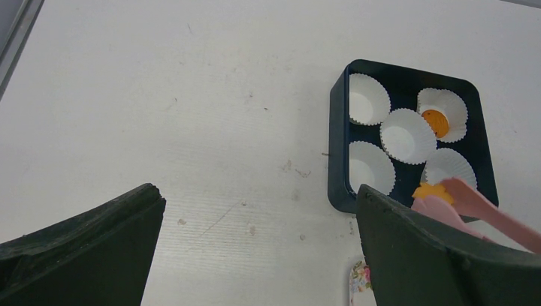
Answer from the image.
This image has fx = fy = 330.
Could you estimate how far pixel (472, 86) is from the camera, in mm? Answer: 426 mm
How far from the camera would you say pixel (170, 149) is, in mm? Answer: 382 mm
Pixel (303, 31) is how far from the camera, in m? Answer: 0.484 m
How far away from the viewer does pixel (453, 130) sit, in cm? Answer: 44.7 cm
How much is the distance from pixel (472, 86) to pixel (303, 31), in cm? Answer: 24.3 cm
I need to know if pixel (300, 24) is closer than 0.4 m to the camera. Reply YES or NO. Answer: NO
